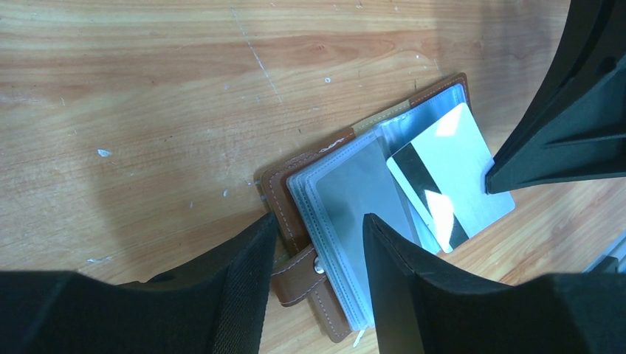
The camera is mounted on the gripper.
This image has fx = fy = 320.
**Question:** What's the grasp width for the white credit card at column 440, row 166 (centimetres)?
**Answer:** 5.6 cm.

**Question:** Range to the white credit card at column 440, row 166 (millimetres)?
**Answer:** 183 mm.

